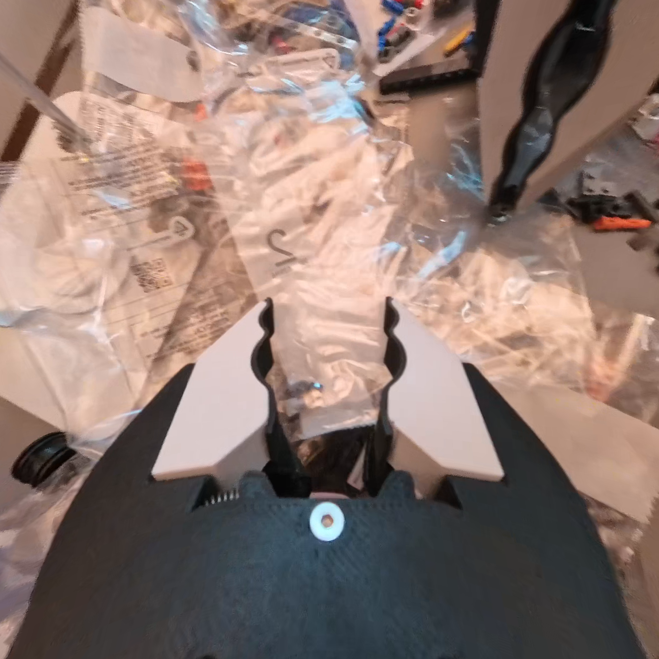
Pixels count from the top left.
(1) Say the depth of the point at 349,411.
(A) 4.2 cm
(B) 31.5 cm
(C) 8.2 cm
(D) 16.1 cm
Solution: D
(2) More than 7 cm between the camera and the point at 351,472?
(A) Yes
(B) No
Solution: A
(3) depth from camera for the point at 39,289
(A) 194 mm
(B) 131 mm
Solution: A
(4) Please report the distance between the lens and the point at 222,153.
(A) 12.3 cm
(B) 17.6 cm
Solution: B
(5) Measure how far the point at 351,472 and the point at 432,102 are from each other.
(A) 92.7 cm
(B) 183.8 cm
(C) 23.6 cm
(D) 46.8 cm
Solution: C
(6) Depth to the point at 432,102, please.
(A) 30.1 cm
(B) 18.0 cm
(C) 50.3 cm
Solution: B
